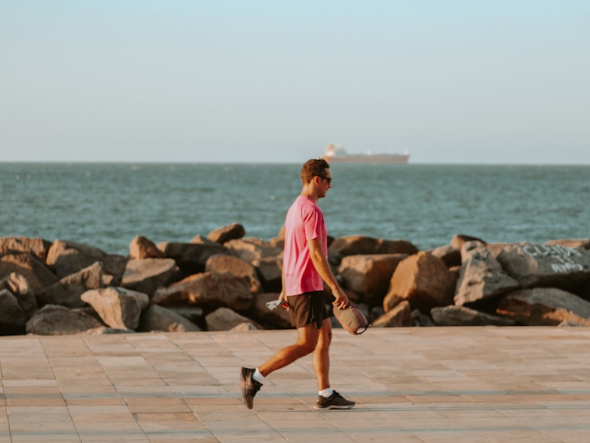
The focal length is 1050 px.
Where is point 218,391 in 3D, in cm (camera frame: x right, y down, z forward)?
(-58, 129, 801)

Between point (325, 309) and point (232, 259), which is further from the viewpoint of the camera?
point (232, 259)

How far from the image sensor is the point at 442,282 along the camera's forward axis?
14.3m

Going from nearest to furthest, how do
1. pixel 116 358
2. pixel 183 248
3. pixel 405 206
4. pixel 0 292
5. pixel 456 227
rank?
pixel 116 358 < pixel 0 292 < pixel 183 248 < pixel 456 227 < pixel 405 206

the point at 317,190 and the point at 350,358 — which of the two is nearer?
the point at 317,190

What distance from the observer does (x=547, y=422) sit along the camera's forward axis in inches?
282

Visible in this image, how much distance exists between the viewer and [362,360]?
373 inches

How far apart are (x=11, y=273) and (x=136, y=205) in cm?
4611

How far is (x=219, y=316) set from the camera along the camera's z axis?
44.4ft

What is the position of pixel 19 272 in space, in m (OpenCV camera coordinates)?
(-4.10, 0.76, 15.65)

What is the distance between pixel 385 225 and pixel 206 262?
32.7 metres

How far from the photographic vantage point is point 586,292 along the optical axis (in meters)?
14.3

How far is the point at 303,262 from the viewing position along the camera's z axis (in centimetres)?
721

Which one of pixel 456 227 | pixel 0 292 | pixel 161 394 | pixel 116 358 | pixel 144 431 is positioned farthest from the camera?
pixel 456 227

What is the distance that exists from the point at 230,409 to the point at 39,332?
586cm

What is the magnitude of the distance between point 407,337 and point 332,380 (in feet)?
8.08

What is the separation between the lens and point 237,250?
63.4 feet

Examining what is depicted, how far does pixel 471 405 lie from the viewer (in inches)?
301

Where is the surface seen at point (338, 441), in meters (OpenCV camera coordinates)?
(0.27, 1.36, 6.49)

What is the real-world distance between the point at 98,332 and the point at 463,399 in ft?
17.3

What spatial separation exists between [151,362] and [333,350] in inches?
73.7

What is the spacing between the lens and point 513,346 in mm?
10394

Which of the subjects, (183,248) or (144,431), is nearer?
(144,431)
